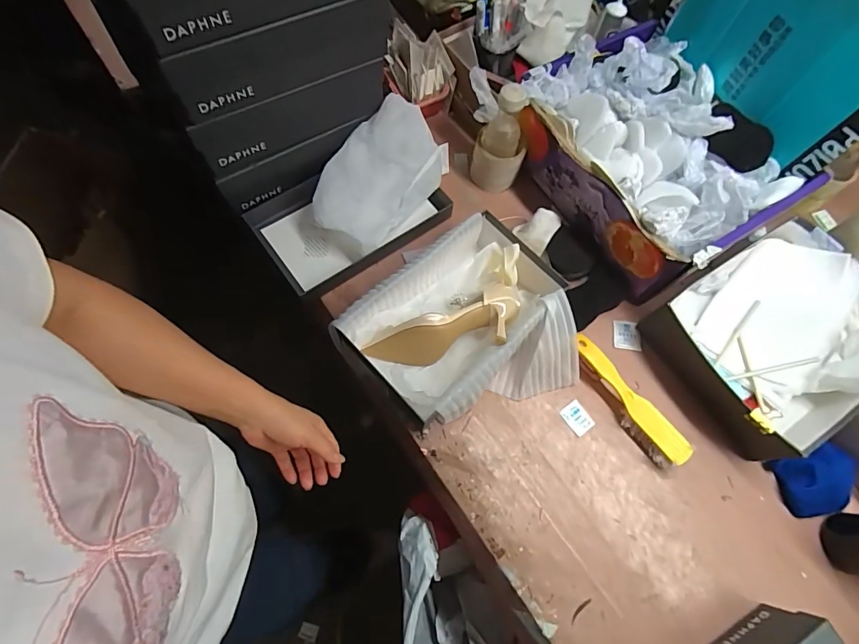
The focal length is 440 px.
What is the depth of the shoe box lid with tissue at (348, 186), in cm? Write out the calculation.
Opposite edges: (278, 269), (446, 143)
Actual size parallel to the image plane ≈ 34.2 cm
Apparent size = √((446 − 278)² + (269 − 143)²) = 210 px
Distance = focal length × actual size / apparent size = 440 × 34.2 / 210 = 71.7 cm
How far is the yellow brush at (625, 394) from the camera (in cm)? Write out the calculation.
Opposite edges: (576, 337), (688, 460)
Actual size parallel to the image plane ≈ 24.8 cm
Apparent size = √((688 − 576)² + (460 − 337)²) = 166 px
Distance = focal length × actual size / apparent size = 440 × 24.8 / 166 = 65.7 cm
